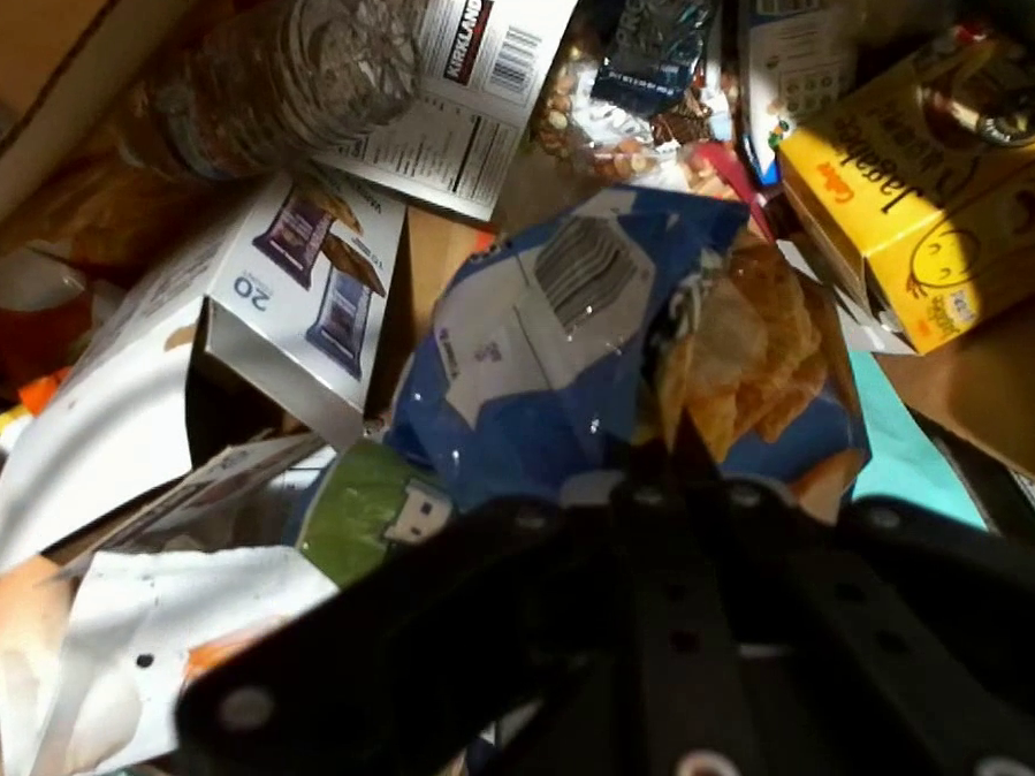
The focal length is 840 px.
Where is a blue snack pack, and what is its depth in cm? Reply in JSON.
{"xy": [516, 397], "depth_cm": 17.1}
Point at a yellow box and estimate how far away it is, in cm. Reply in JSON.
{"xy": [951, 173], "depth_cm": 40.0}
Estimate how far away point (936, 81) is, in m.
0.430
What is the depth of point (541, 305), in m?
0.177
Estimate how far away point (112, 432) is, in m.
0.338
